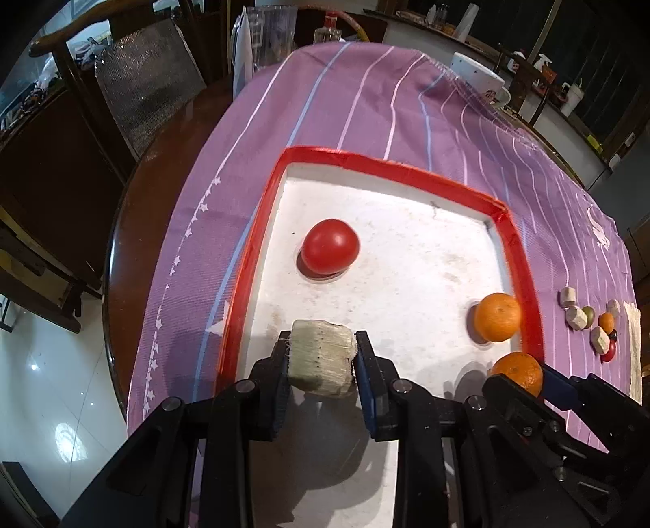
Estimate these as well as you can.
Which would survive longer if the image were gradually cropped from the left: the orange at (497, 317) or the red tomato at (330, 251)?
the orange
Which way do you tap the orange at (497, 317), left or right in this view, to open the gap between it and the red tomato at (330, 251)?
right
